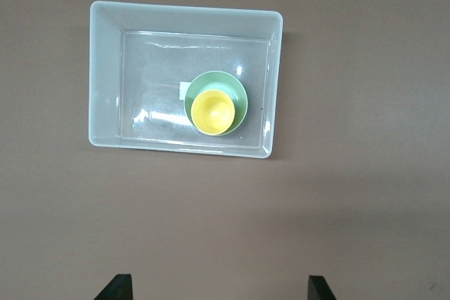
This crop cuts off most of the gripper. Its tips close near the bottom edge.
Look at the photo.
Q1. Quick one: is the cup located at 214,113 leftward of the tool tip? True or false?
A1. true

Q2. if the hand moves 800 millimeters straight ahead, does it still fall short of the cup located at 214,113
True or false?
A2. false

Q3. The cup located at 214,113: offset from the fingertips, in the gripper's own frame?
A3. left by 35 millimeters; up by 150 millimeters; forward by 394 millimeters

